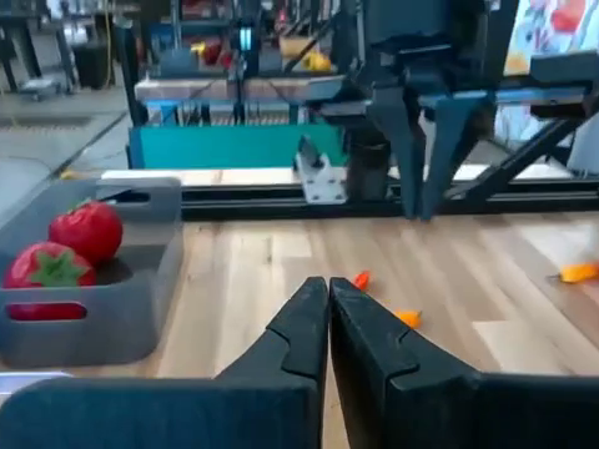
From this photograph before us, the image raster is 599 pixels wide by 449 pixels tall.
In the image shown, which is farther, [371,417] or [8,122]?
[8,122]

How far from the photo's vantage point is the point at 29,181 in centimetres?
288.0

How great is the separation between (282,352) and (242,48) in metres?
1.543

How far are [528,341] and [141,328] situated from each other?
1.038ft

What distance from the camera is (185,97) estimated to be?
59.63 inches

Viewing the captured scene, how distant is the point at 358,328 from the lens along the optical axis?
2.91 inches

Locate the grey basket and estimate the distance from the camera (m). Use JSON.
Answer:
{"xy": [54, 296], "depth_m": 0.270}

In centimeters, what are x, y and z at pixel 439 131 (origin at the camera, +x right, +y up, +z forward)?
(8.8, 5.9, 25.6)

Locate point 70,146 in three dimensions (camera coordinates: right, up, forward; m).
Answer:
(-2.019, 0.688, 3.512)

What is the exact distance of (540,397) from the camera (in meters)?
0.035

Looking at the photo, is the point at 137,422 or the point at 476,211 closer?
the point at 137,422

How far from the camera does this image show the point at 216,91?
4.950 ft

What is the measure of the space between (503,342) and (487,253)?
14.3cm

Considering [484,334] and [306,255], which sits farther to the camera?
[306,255]

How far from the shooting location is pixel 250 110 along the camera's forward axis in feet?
5.177

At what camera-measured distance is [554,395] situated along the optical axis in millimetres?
35

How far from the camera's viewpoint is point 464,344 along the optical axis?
13.19 inches

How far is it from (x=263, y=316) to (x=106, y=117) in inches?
180.59
